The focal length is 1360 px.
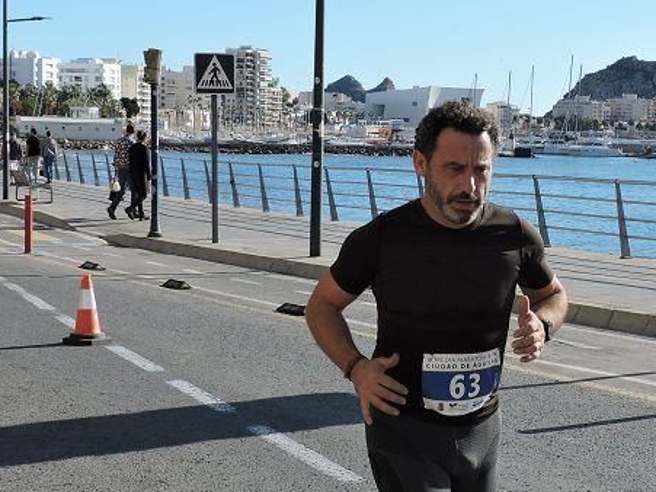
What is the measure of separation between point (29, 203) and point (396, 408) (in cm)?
1874

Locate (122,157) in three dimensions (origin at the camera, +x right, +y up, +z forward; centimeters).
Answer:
(-450, 193, 3105)

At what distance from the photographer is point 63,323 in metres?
13.4

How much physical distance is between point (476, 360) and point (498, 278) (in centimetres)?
24

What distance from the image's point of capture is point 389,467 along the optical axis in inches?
149

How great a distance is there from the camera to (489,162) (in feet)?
12.4

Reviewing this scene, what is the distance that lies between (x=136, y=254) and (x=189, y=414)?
15.1 metres

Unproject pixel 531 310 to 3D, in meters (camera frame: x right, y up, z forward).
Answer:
(0.62, -0.20, 4.09)

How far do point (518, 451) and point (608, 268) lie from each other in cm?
1328

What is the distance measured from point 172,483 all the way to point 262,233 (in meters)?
20.4

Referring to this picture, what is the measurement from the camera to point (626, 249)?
22993 mm

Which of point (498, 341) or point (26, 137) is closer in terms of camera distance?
point (498, 341)

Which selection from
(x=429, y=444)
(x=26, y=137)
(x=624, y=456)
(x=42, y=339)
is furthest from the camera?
(x=26, y=137)

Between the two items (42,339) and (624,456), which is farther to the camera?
(42,339)

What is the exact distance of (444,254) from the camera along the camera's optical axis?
148 inches

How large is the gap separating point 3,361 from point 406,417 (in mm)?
7848

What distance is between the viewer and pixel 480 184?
375cm

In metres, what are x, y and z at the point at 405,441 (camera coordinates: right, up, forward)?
(0.21, -0.54, 3.75)

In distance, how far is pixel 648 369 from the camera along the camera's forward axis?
1113cm

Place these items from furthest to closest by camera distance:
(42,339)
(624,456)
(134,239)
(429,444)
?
(134,239) → (42,339) → (624,456) → (429,444)

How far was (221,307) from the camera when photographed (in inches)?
594

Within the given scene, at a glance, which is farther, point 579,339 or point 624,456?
point 579,339

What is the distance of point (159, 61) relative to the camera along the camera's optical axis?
2722 cm
